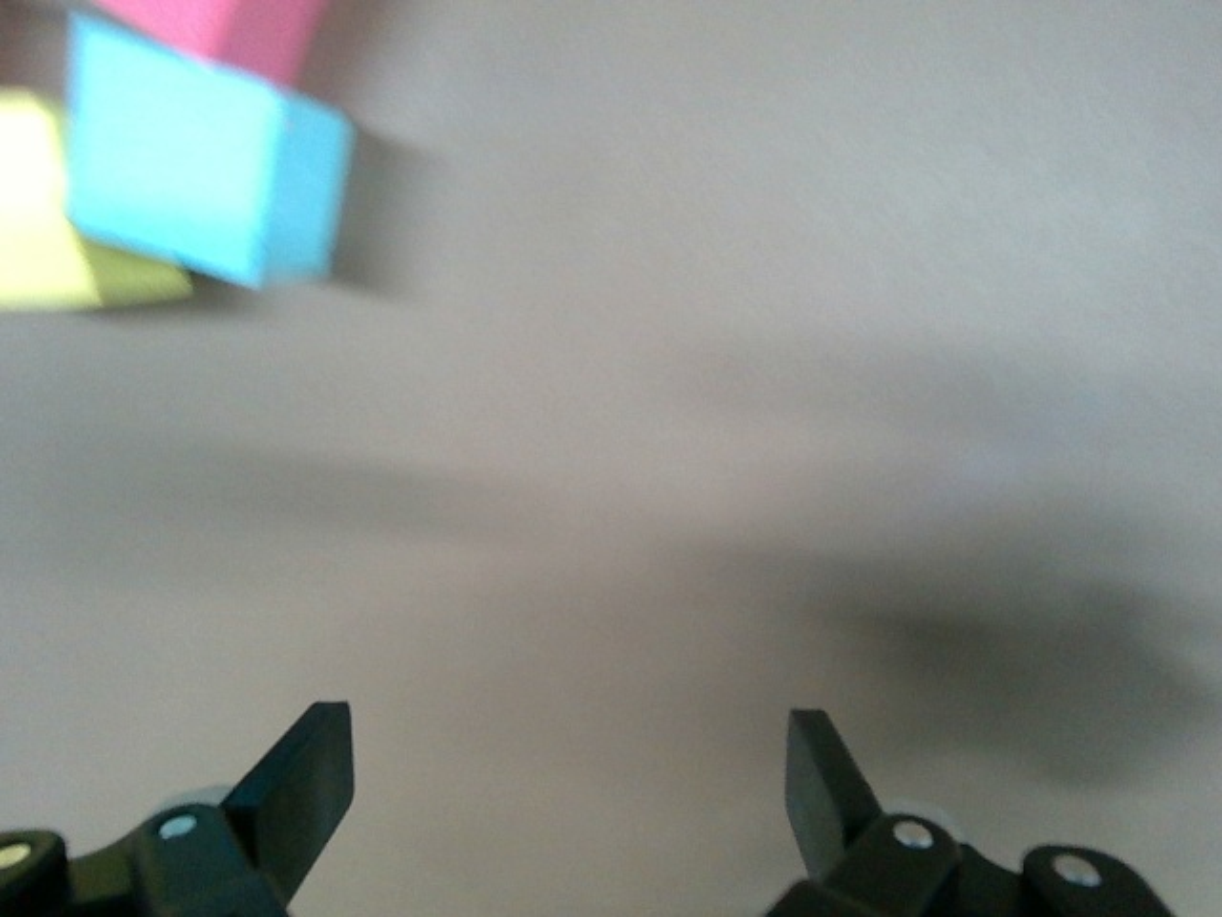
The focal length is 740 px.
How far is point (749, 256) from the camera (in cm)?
29.5
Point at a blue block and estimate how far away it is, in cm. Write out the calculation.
Position in the image: (210, 170)
Edges: (166, 258), (224, 68)
Size in pixels = sqrt((224 - 166)^2 + (258 - 68)^2) = 199 px
Real size ≈ 6.0 cm
Depth = focal length * real size / size in pixels = 740 * 6.0 / 199 = 22.3 cm
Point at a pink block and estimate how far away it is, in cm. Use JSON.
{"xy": [260, 37], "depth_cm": 24.3}
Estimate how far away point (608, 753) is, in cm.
36.6
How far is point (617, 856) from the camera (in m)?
0.386
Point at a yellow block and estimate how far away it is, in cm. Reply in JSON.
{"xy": [52, 268], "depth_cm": 23.5}
